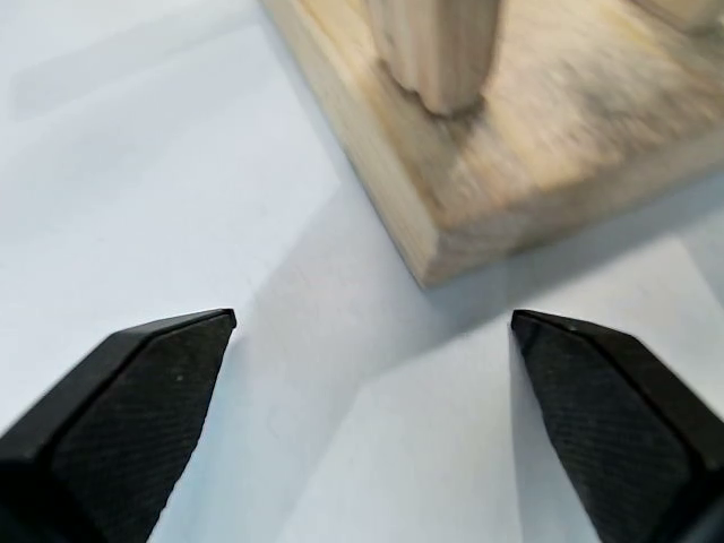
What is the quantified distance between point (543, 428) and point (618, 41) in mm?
114

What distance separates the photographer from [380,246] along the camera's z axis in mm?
117

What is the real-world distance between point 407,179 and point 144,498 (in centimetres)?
8.5

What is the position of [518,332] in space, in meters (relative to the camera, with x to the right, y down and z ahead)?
(0.042, 0.010, 0.096)

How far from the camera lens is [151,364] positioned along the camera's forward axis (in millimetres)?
66

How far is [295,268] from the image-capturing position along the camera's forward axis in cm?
11.4

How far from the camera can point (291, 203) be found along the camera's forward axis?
4.94 inches

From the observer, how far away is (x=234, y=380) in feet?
0.325

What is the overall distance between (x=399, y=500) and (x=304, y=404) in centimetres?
3.4

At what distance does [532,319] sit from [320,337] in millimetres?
58

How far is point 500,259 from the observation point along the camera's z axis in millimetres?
110

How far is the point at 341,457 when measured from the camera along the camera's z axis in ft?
0.294

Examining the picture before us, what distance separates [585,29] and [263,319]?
0.132 m

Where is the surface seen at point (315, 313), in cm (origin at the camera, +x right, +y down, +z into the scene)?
(-1.7, 0.6, 10.7)

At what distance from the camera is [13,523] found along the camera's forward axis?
0.147 feet

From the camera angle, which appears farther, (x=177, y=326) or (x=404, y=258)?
(x=404, y=258)

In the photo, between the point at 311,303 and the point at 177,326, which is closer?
the point at 177,326

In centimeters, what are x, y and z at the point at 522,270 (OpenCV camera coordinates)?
(4.9, -0.8, 10.9)

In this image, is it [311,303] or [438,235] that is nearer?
[438,235]

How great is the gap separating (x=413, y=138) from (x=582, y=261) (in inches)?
2.68

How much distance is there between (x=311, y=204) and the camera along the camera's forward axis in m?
0.125
